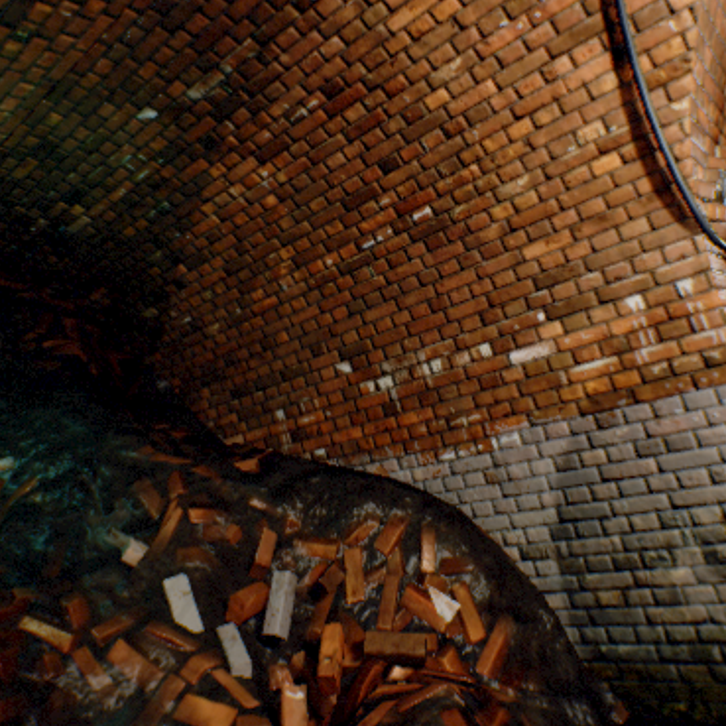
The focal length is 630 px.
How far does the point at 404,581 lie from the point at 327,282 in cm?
198

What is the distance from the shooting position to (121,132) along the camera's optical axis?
393 cm

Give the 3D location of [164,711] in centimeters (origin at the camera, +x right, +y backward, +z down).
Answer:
(-87, -300, 151)

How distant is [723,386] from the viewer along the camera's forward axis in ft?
10.3

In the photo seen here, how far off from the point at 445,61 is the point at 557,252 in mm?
1217

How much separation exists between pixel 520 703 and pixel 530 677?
303mm

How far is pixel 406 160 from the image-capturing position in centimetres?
364

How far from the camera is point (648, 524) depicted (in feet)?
11.3

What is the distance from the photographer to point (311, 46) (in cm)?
325

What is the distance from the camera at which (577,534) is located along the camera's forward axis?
3.68 meters

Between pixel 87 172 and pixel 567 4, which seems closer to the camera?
pixel 567 4

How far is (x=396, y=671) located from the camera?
11.2 ft

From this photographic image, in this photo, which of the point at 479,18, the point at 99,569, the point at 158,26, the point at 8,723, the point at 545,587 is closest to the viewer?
the point at 8,723

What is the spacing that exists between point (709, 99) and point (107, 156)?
12.1 feet

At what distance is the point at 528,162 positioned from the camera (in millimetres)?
3358

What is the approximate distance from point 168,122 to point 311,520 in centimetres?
262

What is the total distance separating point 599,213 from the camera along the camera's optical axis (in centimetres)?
330

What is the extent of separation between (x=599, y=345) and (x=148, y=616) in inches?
107

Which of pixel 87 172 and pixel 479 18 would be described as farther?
pixel 87 172

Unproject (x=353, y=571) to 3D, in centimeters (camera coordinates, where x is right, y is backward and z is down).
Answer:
(-5, -382, 118)

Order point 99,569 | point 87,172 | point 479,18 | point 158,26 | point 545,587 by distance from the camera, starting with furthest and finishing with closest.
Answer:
point 87,172 → point 545,587 → point 99,569 → point 158,26 → point 479,18

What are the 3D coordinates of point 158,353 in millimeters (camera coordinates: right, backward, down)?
(-1825, -5686, -118)

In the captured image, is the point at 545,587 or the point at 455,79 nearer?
the point at 455,79
